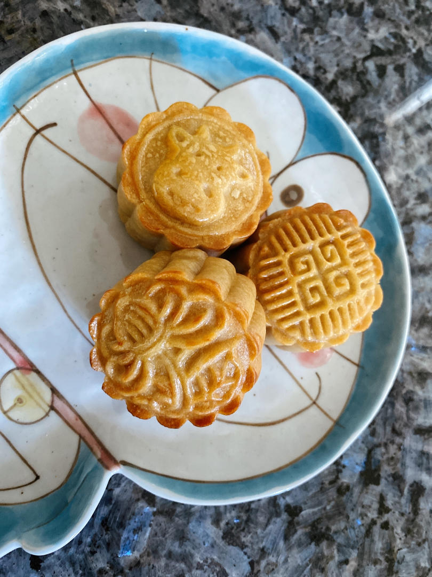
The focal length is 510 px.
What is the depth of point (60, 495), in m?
0.195
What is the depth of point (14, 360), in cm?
19.9
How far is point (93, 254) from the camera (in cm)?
20.8
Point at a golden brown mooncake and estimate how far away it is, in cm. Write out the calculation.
Pixel: (180, 338)
Endpoints: (125, 399), (237, 274)
Span in the image = √((237 − 125)² + (399 − 274)²) = 168 px
Actual span ≈ 5.6 cm
Depth = focal length × actual span ÷ span in the image = 510 × 5.6 ÷ 168 = 17.0 cm
